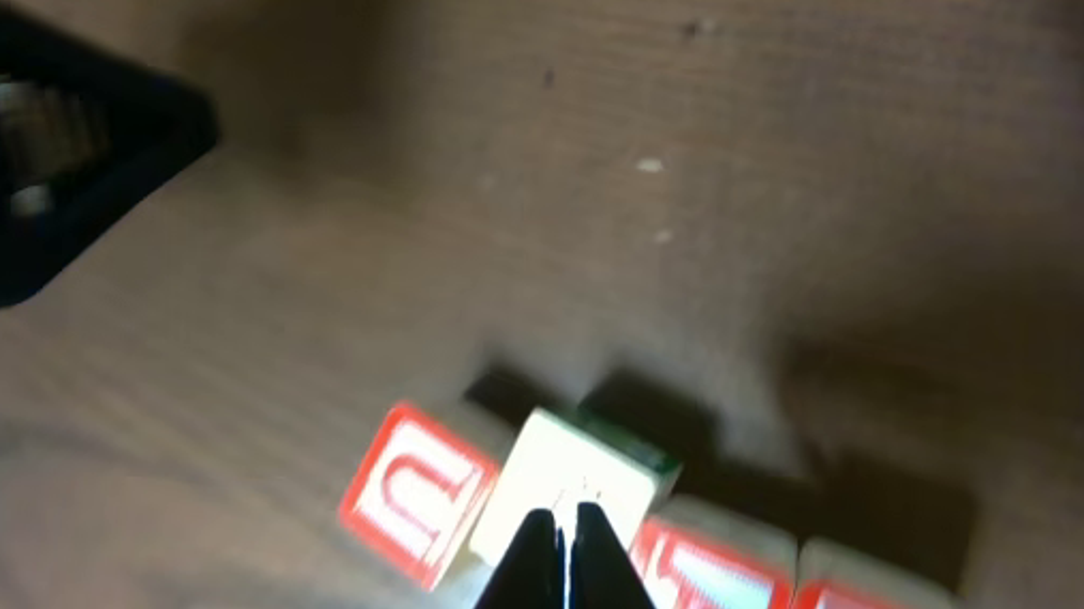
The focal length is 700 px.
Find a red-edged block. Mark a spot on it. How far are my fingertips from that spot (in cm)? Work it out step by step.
Where the fingertips would meet: pixel (550, 565), depth ≈ 9.5 cm
Red-edged block: pixel (422, 483), depth ≈ 15.1 cm
Forward = object depth - fingertip depth = 15.1 - 9.5 = 5.6 cm
Right of the fingertips ≈ -2.8 cm
Down from the fingertips ≈ 0.3 cm
Total distance = √(forward² + right² + down²) = √(5.6² + (-2.8)² + 0.3²) = 6.3 cm
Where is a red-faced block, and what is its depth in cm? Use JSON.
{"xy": [721, 595], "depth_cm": 12.7}
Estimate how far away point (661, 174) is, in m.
0.170
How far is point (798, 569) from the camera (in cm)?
13.3
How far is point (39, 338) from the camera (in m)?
0.243
